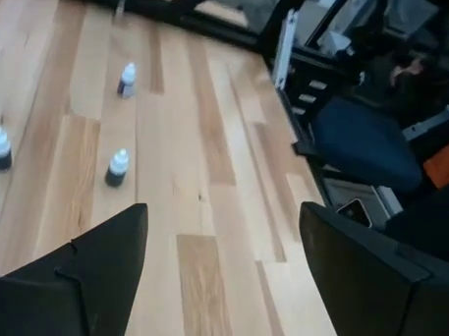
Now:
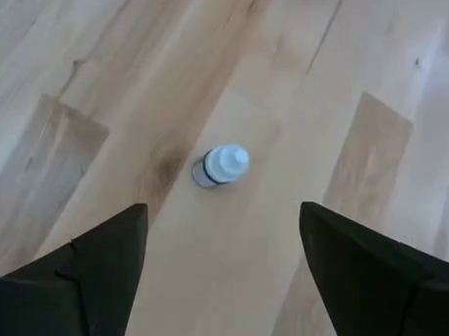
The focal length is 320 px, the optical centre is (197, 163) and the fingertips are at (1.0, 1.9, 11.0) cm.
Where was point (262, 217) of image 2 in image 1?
out of view
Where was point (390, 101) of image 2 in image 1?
[194, 230]
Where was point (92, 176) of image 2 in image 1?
out of view
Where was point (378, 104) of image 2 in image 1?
[188, 237]
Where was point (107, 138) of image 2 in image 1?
out of view
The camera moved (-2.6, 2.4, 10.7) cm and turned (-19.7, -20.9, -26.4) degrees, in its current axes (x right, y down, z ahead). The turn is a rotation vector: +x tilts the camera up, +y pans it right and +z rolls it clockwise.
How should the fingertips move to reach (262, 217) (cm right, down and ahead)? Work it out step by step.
In image 1: out of view, so can't triangulate
Estimated depth ~ 19.2 cm
Right of the camera = (x - centre x) * depth / focal length = (262 - 197) * 19.2 / 320 = 3.9 cm
Down from the camera = (y - centre y) * depth / focal length = (217 - 163) * 19.2 / 320 = 3.2 cm
From the fingertips = (right, down, depth) - fingertips = (3.9, 3.2, 19.2) - (1.0, 1.9, 11.0) = (2.9, 1.3, 8.2) cm
Between the fingers? no
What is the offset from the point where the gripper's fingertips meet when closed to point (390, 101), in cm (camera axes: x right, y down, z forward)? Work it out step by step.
In image 1: (194, 230)
Lens distortion: small
Without the rotation = (194, 230) rotated by (19.7, 20.9, 26.4) degrees = (306, 141)
Shift in x = 306 - 390 = -84 px
Pixels from centre = 306 - 197 = 109 px
Depth = (focal length * move right - pixels from centre * move ahead) / shift = (320 * (-2.6) - 109 * 10.7) / (-84) = (-832 - 1166.3) / (-84) = -1998.3 / (-84) = 23.8 cm
Right of the camera ~ 14.5 cm
Down from the camera ~ -4.7 cm
From the fingertips = (right, down, depth) - fingertips = (14.5, -4.7, 23.8) - (1.0, 1.9, 11.0) = (13.5, -6.6, 12.8) cm
Between the fingers? no
